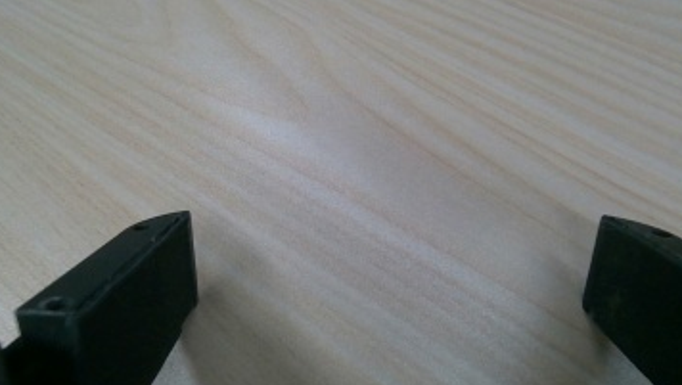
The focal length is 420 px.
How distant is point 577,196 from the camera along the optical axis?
11.0cm

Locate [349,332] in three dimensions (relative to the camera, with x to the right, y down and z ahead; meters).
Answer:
(0.002, 0.032, 0.095)

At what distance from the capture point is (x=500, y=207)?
0.109 metres

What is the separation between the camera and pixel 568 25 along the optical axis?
14.0 cm

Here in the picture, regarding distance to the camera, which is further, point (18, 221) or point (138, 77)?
point (138, 77)

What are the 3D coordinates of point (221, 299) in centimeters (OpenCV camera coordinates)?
(-2.8, 2.6, 9.9)

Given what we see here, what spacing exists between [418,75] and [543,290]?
0.237 feet

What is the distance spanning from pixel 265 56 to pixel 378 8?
0.044 metres

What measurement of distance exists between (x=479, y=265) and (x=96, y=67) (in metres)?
0.131

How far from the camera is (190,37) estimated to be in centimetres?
14.0

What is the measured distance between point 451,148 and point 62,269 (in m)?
0.106

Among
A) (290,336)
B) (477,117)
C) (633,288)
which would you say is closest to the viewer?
(633,288)

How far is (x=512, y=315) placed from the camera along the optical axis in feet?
0.315

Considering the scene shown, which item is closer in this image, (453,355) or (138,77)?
(453,355)

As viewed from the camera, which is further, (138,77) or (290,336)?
(138,77)

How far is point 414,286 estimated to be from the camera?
0.100m

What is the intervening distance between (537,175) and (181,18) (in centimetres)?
12.6

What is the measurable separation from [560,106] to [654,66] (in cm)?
3.8

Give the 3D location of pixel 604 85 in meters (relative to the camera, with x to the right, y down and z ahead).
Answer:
(0.082, -0.033, 0.128)

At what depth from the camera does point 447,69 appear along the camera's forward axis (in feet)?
0.432

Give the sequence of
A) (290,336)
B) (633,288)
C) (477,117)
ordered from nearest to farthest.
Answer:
(633,288) < (290,336) < (477,117)

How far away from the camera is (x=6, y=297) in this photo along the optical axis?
0.100m

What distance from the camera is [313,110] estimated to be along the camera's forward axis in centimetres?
12.5
